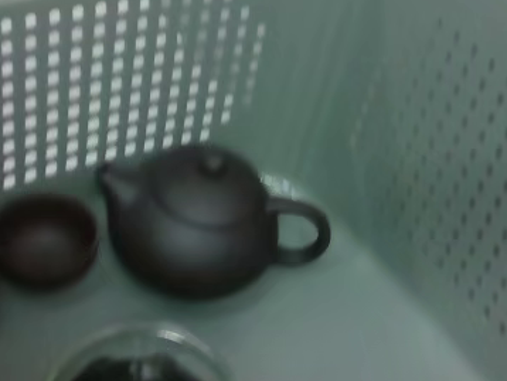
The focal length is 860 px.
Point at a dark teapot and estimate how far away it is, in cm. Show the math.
Location: (193, 214)
Edge pixels: (112, 242), (291, 200)
Apparent span = √((291 - 112)² + (242 - 200)²) = 184 px
True span ≈ 8.6 cm
Distance = focal length × true span / apparent span = 860 × 8.6 / 184 = 40.2 cm
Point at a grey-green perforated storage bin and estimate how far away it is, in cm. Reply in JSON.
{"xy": [425, 70], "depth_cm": 37.0}
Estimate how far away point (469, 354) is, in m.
0.40
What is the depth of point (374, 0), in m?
0.38
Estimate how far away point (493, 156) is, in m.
0.35
